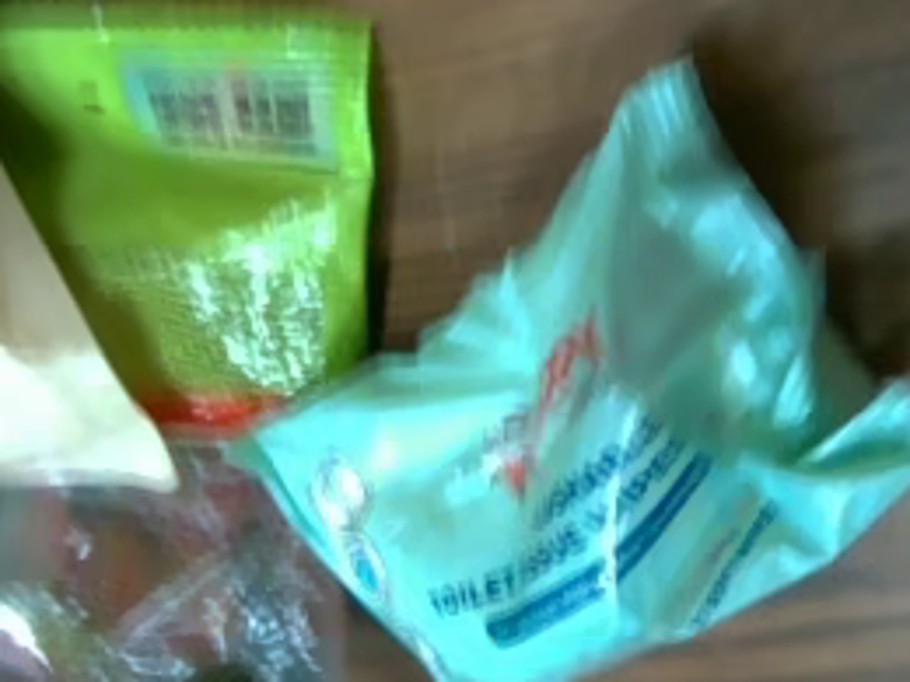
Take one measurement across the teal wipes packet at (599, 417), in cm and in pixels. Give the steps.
Real span: about 6.5 cm
Endpoints: (479, 284), (760, 596)
Apparent span = sqrt((760 - 479)^2 + (596 - 284)^2) = 420 px
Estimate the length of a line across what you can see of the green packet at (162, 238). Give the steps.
Real span: about 7.5 cm
Endpoints: (162, 5), (162, 421)
Apparent span = 421 - 5 = 416 px
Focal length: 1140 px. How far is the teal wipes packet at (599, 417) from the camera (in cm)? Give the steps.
Depth = focal length * real span / apparent span = 1140 * 6.5 / 420 = 17.6 cm
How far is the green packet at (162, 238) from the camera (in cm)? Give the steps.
Depth = focal length * real span / apparent span = 1140 * 7.5 / 416 = 20.6 cm
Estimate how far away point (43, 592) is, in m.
0.228
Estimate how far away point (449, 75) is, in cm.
18.5
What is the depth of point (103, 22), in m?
0.192
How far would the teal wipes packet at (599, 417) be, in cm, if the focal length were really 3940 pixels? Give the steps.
Depth = focal length * real span / apparent span = 3940 * 6.5 / 420 = 61.0 cm
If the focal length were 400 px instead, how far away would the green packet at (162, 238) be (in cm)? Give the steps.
Depth = focal length * real span / apparent span = 400 * 7.5 / 416 = 7.2 cm
